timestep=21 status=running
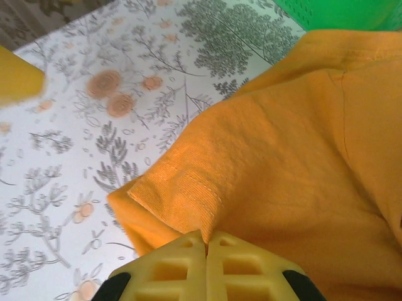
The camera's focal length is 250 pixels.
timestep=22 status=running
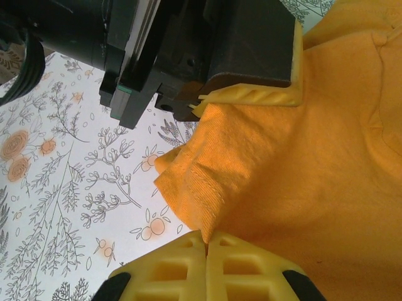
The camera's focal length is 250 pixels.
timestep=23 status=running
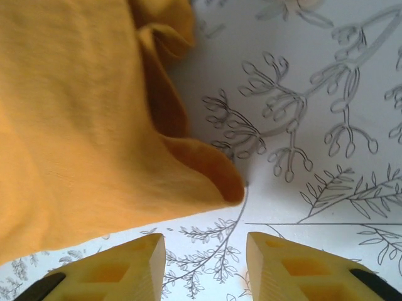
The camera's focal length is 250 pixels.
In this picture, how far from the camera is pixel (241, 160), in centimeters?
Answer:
11.3cm
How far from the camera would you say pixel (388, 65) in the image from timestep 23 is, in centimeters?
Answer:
8.2cm
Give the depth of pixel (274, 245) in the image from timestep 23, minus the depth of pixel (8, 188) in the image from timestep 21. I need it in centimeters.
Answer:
-13.8cm
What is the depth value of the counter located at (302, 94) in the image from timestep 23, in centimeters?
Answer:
9.5cm
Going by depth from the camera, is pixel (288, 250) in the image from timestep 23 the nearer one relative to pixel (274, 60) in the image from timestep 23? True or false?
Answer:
True
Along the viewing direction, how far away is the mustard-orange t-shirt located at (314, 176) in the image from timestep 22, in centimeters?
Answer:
15.0cm
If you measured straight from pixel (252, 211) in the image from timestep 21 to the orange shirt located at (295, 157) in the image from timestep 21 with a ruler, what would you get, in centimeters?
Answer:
4.4cm
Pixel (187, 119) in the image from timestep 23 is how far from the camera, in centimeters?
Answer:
11.6cm
